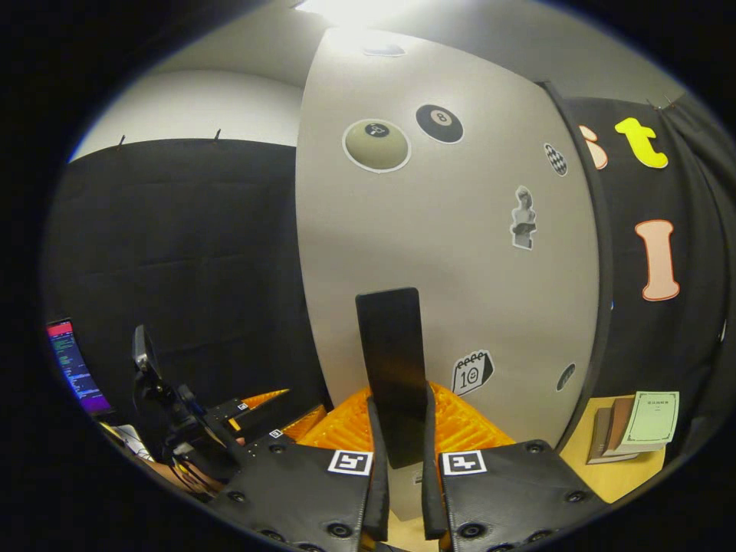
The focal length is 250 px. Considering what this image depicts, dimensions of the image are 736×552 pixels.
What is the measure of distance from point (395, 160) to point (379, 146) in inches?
0.62

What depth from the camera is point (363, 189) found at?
0.473 feet

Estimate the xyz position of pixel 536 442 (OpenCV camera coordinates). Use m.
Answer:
(0.059, 0.072, 0.054)

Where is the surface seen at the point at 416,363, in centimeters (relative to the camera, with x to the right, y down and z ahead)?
(2.3, 4.9, 11.1)

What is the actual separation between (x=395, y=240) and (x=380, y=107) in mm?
119

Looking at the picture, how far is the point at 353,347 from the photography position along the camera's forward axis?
139mm

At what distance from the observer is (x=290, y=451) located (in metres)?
0.07

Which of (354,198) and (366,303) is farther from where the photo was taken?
(354,198)

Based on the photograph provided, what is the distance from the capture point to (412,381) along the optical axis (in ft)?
0.36

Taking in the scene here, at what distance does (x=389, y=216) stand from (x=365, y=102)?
106 mm

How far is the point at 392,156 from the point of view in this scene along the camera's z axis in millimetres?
148

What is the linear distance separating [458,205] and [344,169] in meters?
0.09

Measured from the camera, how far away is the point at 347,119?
139 millimetres

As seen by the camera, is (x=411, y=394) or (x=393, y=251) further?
(x=393, y=251)

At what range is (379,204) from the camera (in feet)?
0.48

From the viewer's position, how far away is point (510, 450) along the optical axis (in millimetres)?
55

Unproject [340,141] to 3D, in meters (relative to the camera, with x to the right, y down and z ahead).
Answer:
(-0.021, -0.100, 0.139)

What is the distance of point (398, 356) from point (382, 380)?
0.054 ft

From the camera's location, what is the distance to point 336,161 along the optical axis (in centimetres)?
13.8

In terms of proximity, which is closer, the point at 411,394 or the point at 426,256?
the point at 411,394

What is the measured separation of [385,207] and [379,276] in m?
0.05
